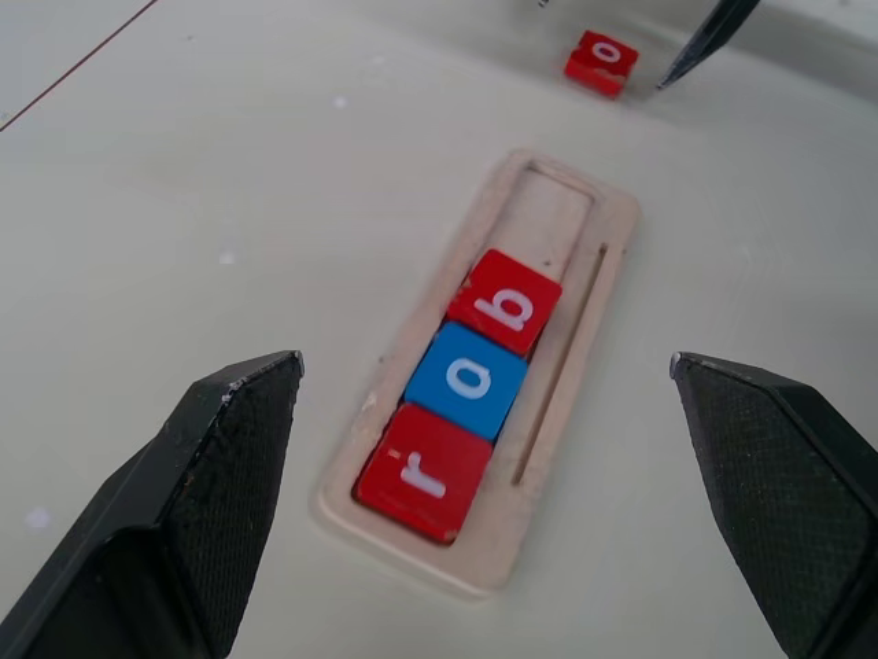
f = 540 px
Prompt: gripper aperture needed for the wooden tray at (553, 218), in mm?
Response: 62 mm

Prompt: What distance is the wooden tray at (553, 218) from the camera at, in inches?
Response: 8.5 in

